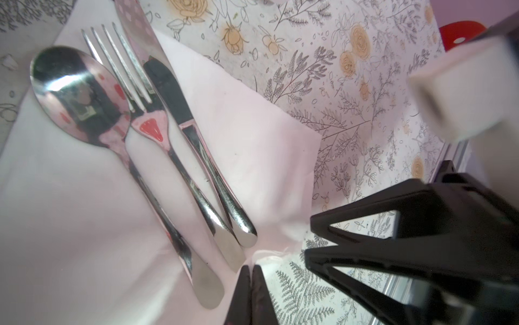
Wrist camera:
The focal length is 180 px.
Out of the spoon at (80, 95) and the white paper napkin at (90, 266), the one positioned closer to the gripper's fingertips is the white paper napkin.
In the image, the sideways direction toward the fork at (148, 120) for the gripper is left.
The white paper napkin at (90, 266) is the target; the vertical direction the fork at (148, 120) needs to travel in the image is down.
